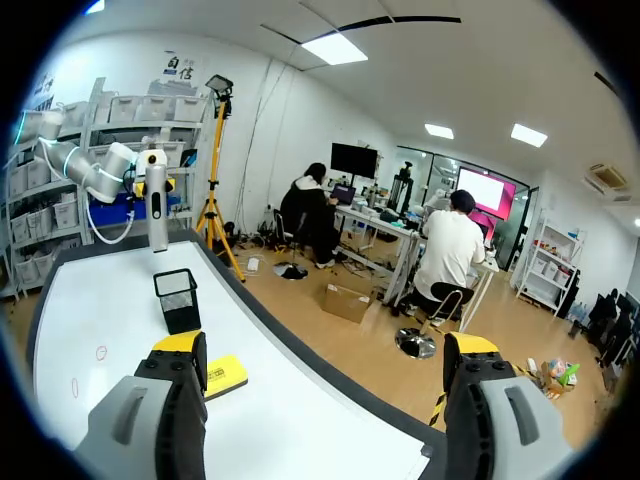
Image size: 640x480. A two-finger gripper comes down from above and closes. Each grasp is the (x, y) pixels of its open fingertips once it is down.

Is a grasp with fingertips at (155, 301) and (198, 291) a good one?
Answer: Yes

